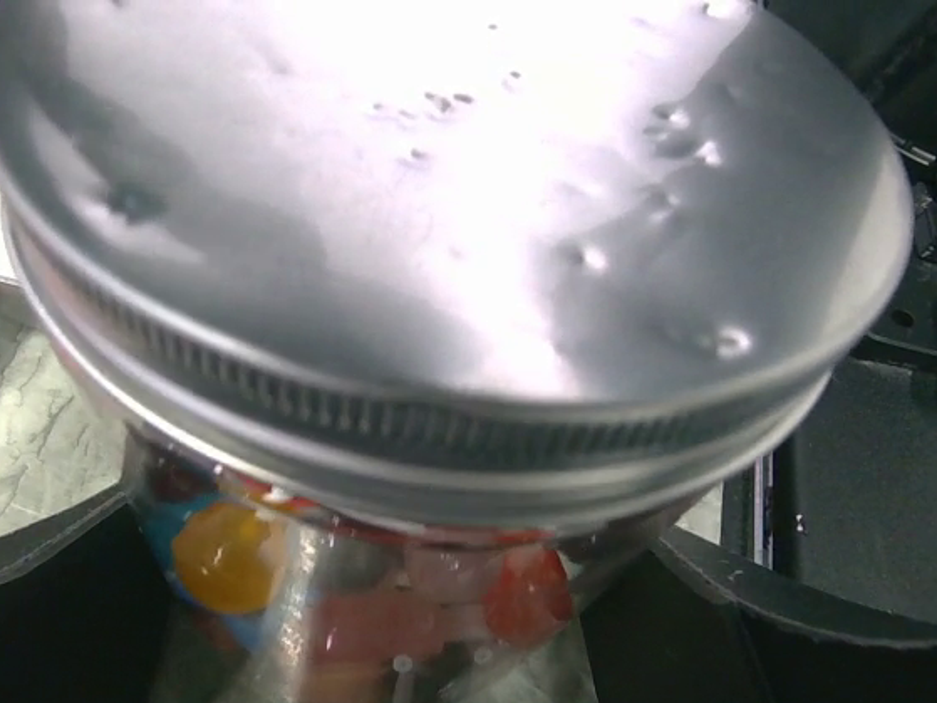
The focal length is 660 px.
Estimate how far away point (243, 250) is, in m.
0.056
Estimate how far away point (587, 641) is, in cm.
13.2
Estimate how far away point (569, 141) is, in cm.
6.3
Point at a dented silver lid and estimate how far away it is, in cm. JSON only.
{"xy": [441, 220], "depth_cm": 5.9}
